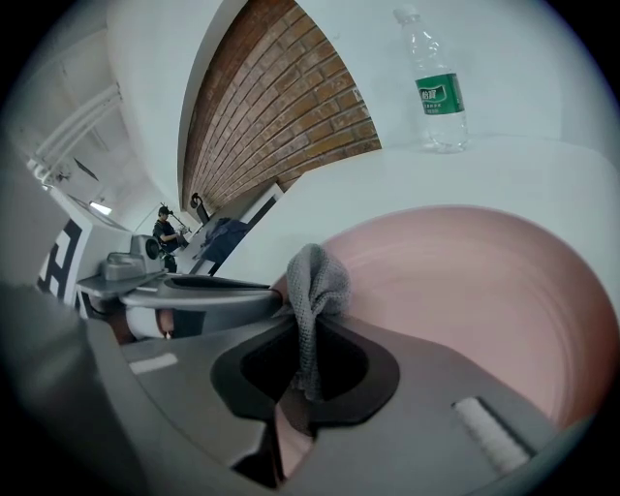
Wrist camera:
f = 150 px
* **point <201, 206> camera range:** 1645 mm
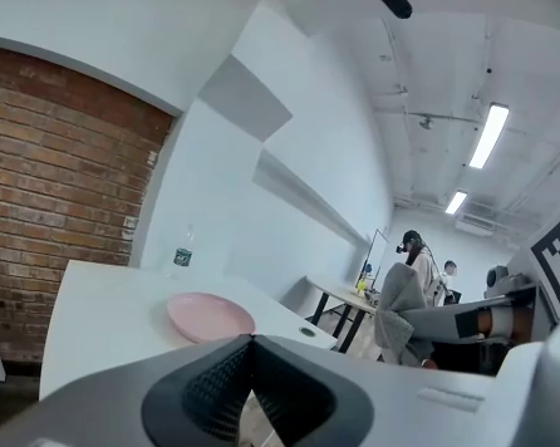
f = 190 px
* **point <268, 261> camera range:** 1513 mm
